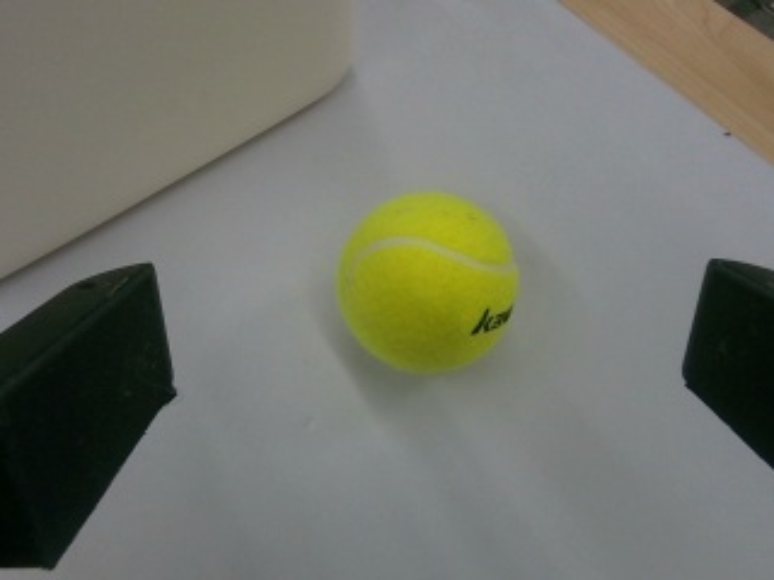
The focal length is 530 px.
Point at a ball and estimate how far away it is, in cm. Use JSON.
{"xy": [429, 281], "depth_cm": 16.9}
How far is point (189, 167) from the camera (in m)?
0.249
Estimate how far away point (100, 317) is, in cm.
7.1
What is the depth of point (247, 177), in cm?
26.2
